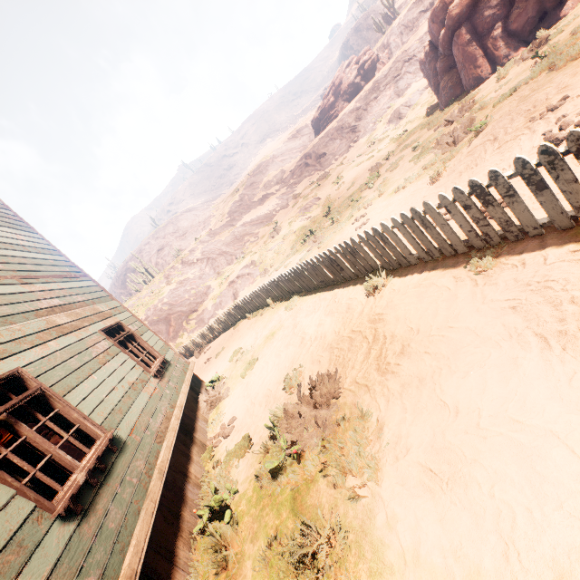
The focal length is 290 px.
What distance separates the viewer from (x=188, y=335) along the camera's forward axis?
24.3 m

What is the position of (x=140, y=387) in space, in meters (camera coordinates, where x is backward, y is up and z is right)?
(-5.85, -1.96, -3.01)

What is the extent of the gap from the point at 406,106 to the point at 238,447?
37.2 m

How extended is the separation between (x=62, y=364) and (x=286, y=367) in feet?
13.0

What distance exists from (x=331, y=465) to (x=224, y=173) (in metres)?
82.7

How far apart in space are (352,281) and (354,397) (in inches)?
154

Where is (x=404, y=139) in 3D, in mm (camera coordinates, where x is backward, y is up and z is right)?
(-20938, 10894, 8277)

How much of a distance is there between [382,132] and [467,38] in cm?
1925

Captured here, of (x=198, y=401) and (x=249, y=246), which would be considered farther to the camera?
(x=249, y=246)

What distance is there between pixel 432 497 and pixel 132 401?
4.95 metres

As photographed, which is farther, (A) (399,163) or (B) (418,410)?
(A) (399,163)

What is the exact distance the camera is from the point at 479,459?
2.17 meters

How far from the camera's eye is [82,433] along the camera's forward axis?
157 inches

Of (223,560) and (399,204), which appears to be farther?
(399,204)

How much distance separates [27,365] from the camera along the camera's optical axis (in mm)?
4008

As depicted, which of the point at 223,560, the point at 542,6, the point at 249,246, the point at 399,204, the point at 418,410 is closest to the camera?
the point at 418,410

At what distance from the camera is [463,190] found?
148 inches

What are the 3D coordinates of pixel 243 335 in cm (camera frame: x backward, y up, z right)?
(-1194, -188, -192)

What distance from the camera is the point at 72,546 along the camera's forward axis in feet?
8.80

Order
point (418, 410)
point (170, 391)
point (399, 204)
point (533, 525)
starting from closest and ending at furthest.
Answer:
point (533, 525) < point (418, 410) < point (170, 391) < point (399, 204)

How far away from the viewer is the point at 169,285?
31.7 meters

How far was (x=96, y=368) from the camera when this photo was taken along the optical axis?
5180 millimetres

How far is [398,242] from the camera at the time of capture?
5293 mm
